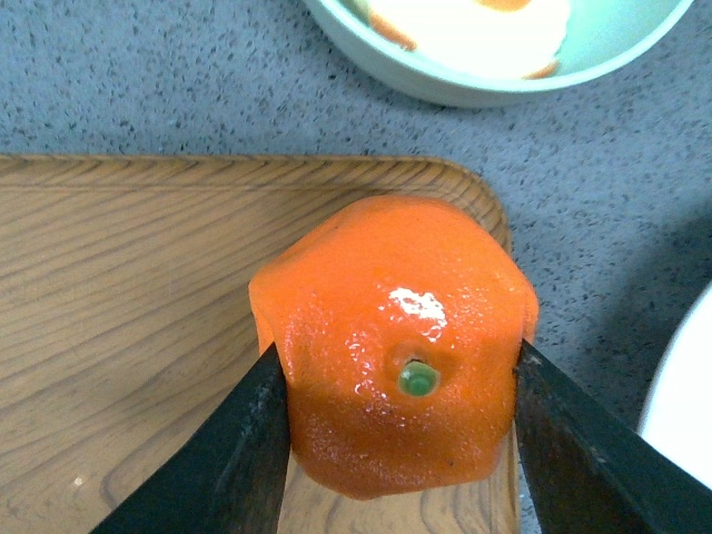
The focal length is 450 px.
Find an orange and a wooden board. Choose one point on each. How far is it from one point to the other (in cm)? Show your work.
Orange: at (396, 312), depth ≈ 8.4 cm
Wooden board: at (131, 255), depth ≈ 14.7 cm
Gap in the image plane ≈ 8.3 cm
Depth gap = 14.7 - 8.4 = 6.3 cm
Distance = √(gap in the image plane² + depth gap²) = √(8.3² + 6.3²) = 10.4 cm
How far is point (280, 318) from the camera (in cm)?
8.7
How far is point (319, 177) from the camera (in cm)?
15.6
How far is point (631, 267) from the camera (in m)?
0.18
